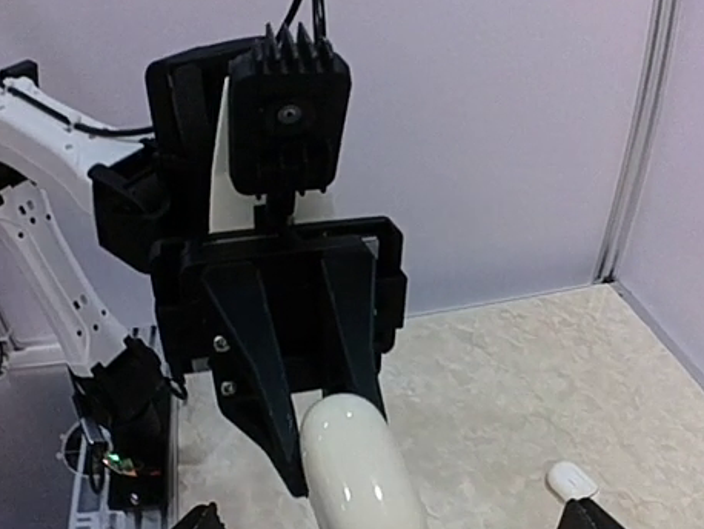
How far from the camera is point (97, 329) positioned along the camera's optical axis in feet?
1.554

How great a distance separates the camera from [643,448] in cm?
54.6

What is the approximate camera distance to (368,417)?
0.116 meters

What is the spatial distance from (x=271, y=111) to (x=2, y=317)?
0.742 metres

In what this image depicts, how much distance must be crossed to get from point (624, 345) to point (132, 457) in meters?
0.682

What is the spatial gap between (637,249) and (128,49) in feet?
2.686

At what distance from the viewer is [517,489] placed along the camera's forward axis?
518 mm

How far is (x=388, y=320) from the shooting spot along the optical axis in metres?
0.226

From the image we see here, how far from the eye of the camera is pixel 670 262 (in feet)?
2.349

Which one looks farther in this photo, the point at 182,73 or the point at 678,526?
the point at 678,526

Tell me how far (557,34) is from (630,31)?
0.134m

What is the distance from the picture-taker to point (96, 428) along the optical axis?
1.493ft

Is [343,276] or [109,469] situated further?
[109,469]

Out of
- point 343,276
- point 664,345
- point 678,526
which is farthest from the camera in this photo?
point 664,345

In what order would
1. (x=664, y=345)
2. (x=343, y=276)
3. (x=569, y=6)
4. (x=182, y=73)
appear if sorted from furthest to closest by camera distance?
(x=664, y=345), (x=569, y=6), (x=182, y=73), (x=343, y=276)

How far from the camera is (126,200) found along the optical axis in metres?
0.287

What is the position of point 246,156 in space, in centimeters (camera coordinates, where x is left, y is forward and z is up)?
(3.4, 16.2, 3.4)

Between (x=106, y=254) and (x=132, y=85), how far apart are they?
0.242m

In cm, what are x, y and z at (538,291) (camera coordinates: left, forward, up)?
(-32.8, 88.2, -4.8)

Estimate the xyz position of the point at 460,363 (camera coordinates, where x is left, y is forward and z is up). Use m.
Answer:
(-0.145, 0.689, -0.134)

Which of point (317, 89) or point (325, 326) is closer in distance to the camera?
point (317, 89)

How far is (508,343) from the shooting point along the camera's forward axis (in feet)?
2.359

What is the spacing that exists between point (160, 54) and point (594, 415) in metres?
0.687
